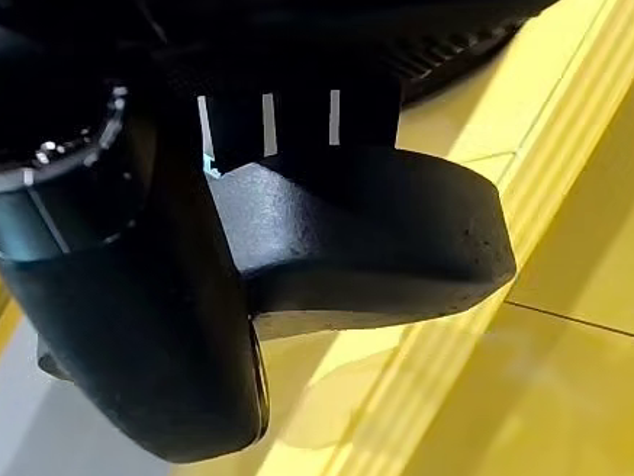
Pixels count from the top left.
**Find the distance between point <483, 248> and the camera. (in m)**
0.115 metres.

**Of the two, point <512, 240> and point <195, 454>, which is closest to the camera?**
Point <195, 454>.

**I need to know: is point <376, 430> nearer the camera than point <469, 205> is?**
Nope.

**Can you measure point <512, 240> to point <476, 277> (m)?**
0.228 metres.

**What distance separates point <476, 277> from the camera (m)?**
0.112 metres.

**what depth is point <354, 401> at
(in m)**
0.334 metres.

